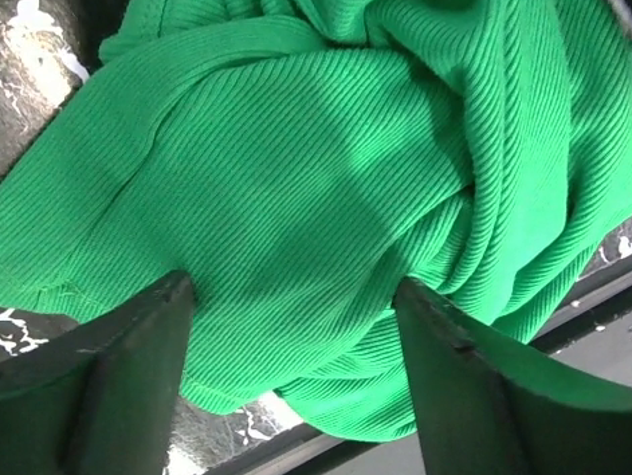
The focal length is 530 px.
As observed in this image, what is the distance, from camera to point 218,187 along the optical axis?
12.9 centimetres

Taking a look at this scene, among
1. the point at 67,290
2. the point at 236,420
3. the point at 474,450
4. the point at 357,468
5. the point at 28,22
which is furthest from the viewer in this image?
the point at 357,468

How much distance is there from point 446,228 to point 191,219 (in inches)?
2.61

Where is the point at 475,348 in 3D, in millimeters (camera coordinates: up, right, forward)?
(-19, 28, 92)

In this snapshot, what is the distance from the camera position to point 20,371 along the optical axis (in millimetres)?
76

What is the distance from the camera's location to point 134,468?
10.0 centimetres

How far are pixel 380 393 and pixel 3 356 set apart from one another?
0.464 ft

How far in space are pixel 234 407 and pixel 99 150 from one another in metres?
0.097

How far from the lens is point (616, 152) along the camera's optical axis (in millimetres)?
137

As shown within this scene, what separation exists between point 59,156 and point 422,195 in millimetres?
96

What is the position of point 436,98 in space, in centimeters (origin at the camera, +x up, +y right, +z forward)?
(3.2, 2.8, 12.1)

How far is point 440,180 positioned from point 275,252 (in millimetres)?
45

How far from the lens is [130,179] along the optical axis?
0.136 meters

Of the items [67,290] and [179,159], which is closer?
[179,159]

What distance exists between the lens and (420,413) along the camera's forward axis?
124mm

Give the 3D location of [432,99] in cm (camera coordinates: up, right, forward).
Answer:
(3.2, 2.7, 12.1)

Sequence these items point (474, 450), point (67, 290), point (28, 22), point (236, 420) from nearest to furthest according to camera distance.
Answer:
point (474, 450) → point (28, 22) → point (67, 290) → point (236, 420)

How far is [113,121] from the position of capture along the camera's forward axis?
12.8cm

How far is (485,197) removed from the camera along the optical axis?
12.8 centimetres

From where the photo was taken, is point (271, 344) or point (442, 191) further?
point (271, 344)

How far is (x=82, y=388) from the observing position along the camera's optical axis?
0.075 meters
